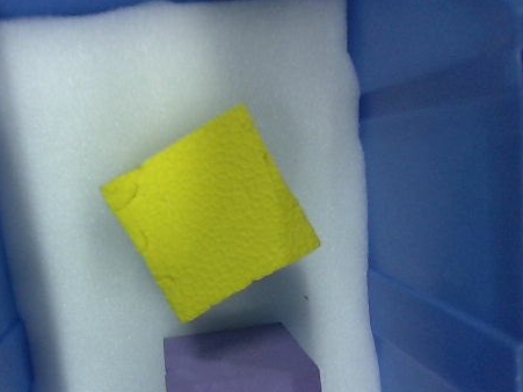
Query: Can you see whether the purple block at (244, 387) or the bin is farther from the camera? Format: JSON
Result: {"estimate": "purple block"}
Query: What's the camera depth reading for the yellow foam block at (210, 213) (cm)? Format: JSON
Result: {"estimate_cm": 19.3}
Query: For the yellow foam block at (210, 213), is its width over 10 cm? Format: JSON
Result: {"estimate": false}
